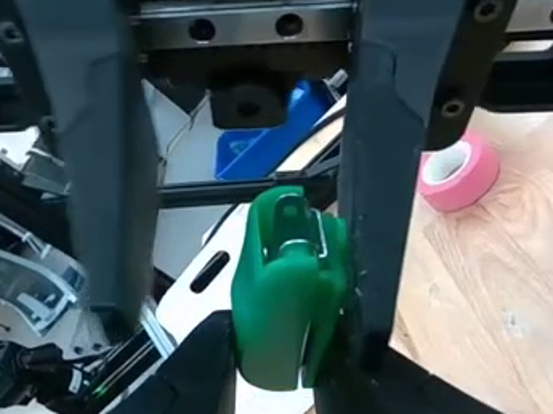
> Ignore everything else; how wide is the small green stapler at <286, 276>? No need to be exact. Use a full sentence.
A gripper closing on the small green stapler at <286, 276> needs an opening of about 0.02 metres.
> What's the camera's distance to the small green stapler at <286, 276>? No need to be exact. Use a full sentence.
The estimated depth of the small green stapler at <286, 276> from the camera is 0.08 metres.
